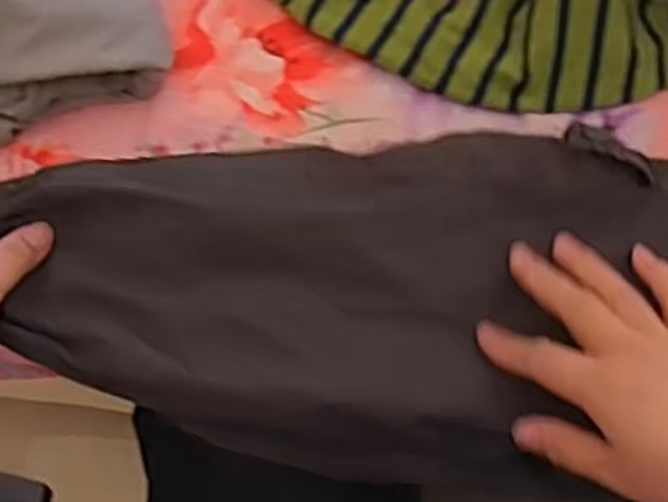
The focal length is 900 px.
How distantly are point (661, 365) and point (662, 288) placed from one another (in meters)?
0.058

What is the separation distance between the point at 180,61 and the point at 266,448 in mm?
245

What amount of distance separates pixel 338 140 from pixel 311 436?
0.182 metres

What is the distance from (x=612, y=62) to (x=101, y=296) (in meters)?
0.317

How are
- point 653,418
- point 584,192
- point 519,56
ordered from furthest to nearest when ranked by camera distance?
point 519,56 > point 584,192 > point 653,418

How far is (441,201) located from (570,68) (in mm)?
128

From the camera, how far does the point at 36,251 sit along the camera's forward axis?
0.480 m

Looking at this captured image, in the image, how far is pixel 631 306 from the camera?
0.437m

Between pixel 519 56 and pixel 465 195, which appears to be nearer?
pixel 465 195

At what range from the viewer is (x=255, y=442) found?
18.27 inches

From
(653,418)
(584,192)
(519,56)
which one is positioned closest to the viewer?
(653,418)

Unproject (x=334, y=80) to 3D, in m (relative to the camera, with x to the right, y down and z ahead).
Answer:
(0.001, -0.099, 0.555)

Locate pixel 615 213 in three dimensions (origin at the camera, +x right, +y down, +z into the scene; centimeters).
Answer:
(14.7, -1.8, 46.9)

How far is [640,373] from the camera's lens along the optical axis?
40.3 centimetres

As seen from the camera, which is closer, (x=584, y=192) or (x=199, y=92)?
(x=584, y=192)

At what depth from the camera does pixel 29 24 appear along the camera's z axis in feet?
1.667

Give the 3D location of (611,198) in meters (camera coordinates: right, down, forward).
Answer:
(0.144, -0.026, 0.470)

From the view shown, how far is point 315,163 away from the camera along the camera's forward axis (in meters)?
0.488

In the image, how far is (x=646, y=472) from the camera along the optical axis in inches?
15.29

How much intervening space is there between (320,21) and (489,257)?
181 millimetres

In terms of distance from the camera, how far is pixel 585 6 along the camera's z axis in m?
0.529

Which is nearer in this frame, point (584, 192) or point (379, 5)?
point (584, 192)

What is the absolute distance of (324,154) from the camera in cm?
49.0
